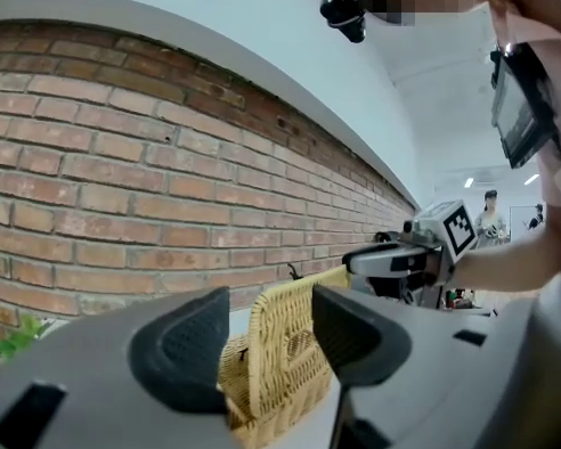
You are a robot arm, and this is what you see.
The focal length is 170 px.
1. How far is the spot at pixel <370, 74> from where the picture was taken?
86 cm
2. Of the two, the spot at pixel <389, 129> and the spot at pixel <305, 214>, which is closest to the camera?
the spot at pixel <305, 214>
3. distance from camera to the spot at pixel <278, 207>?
56 cm
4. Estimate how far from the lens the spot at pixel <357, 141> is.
71 cm
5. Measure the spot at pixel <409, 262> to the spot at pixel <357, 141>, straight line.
70 cm
